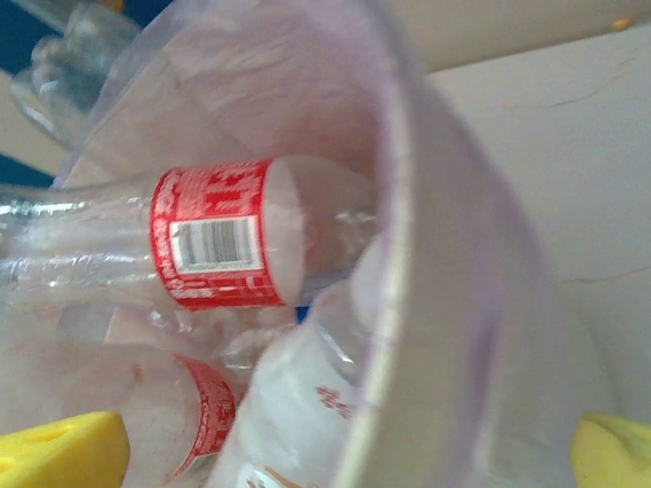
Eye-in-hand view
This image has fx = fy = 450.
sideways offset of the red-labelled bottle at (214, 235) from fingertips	49mm to the left
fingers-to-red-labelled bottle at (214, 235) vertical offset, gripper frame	12mm up
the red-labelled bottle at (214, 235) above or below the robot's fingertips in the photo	above
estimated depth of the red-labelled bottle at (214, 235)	163mm
